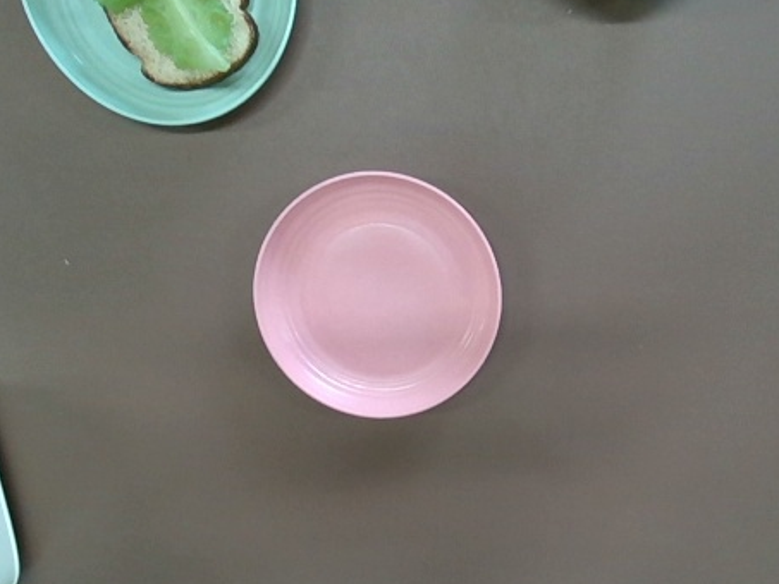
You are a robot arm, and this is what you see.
Does a 8.7 cm opening suffice to grasp the pink plate across its width?
1) Yes 2) No
Answer: 2
